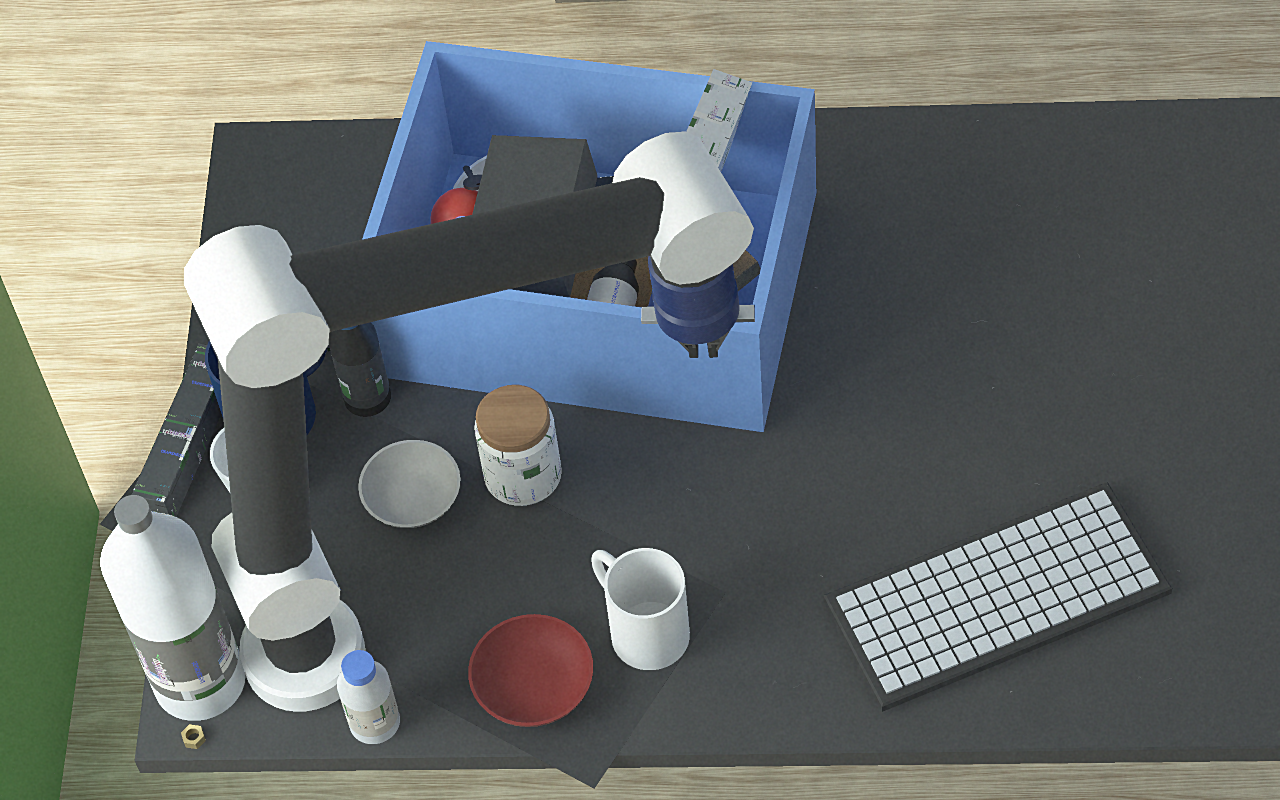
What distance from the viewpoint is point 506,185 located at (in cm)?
283.2

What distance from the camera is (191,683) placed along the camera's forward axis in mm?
2656

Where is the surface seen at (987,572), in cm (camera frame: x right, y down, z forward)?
(32.9, 16.3, 273.4)

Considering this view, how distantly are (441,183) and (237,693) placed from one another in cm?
61.6

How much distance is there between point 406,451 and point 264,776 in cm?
89.4

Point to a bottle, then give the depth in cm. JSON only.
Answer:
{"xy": [172, 611], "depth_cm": 254.8}

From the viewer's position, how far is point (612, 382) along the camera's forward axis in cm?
283.6

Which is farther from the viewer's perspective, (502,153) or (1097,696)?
(502,153)

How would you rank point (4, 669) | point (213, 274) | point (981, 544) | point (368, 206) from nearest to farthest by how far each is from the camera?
point (213, 274), point (981, 544), point (368, 206), point (4, 669)

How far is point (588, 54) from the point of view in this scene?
420.8 centimetres

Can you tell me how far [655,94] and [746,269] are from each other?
0.201 meters

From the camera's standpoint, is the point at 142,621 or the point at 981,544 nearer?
the point at 142,621

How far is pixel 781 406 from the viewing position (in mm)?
2870

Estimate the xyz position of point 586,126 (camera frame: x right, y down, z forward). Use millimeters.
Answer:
(-55, -282, 2979)

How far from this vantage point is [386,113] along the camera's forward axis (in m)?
4.170

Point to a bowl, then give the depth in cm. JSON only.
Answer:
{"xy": [530, 670], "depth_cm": 271.9}

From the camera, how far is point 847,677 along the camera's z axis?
2700 millimetres

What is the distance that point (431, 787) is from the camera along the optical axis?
140.76 inches

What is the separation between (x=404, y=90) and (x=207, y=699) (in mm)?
1671
